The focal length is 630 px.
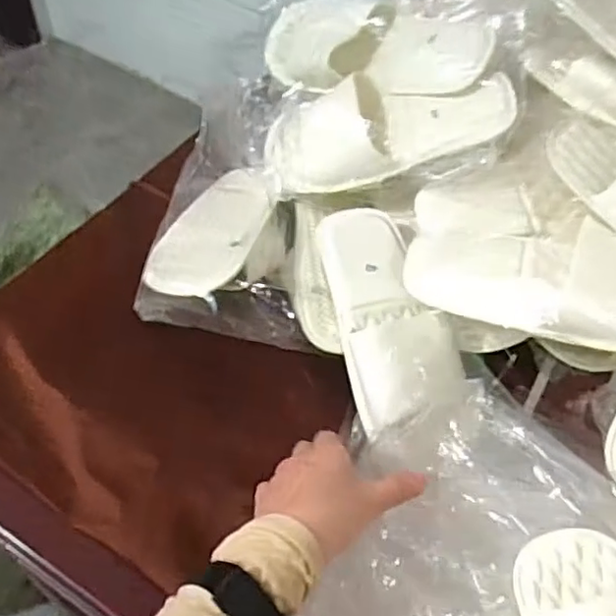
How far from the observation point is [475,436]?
475mm

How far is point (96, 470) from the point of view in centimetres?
48.7

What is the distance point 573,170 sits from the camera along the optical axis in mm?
484

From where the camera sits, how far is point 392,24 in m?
0.620

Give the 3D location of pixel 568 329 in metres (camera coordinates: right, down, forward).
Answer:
(0.192, 0.016, 0.470)

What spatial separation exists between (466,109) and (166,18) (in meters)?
1.719

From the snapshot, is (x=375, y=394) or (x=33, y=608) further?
(x=33, y=608)

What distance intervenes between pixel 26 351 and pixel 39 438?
0.081 meters

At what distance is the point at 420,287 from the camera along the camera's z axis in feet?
1.703

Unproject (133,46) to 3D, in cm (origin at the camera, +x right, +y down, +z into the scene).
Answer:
(-57.8, -86.4, 208.0)

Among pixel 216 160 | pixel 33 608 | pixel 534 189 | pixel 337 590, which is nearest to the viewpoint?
pixel 337 590

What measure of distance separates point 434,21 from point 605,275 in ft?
0.981

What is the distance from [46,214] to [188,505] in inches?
22.64

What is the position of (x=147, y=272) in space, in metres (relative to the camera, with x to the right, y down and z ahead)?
(-0.135, -0.030, 0.534)

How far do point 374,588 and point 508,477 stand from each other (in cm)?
13.0

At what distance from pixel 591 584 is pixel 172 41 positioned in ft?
6.586

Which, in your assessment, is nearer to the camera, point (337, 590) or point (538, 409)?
point (337, 590)

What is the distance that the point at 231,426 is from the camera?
0.503 meters

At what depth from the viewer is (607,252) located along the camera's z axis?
47.0 centimetres

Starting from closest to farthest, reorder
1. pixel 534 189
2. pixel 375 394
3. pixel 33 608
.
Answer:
pixel 375 394 → pixel 534 189 → pixel 33 608

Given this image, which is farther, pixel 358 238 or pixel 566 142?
pixel 358 238

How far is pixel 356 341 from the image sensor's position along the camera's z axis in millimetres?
514

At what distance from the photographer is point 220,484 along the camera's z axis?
19.27 inches
